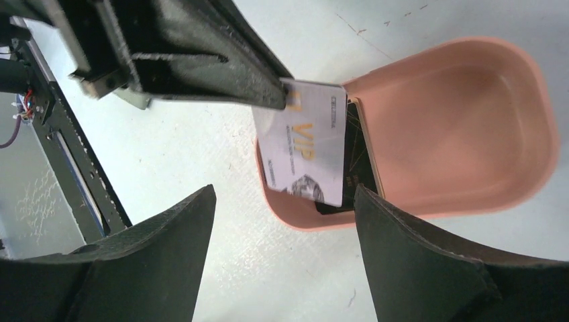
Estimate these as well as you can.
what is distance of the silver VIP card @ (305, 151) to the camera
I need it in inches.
6.5 inches
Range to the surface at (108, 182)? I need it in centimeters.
45.6 centimeters
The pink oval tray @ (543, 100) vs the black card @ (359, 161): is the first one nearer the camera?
yes
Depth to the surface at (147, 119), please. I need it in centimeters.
38.9 centimeters
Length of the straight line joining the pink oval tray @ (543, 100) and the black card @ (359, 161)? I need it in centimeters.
11.7 centimeters
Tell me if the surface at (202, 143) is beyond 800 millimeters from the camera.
no
